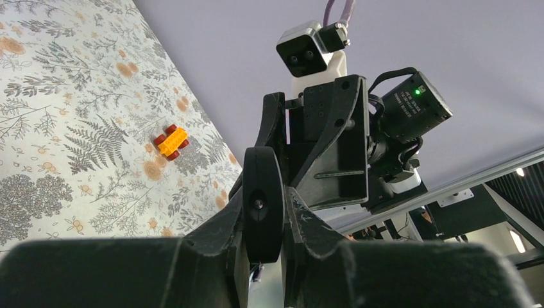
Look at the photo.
### Give me the range from the camera to the spot at pixel (242, 240). Round it. Spell it out.
nine centimetres

### How far does the spot at pixel (167, 69) lie from the point of view of this shot? Round it. Spell it out.
eighty-two centimetres

### How far is the spot at pixel (255, 189) from where the picture was taken? Round it. Spell it out.
nine centimetres

### distance camera the spot at pixel (93, 151)
Round it. Spell it out.
forty-eight centimetres

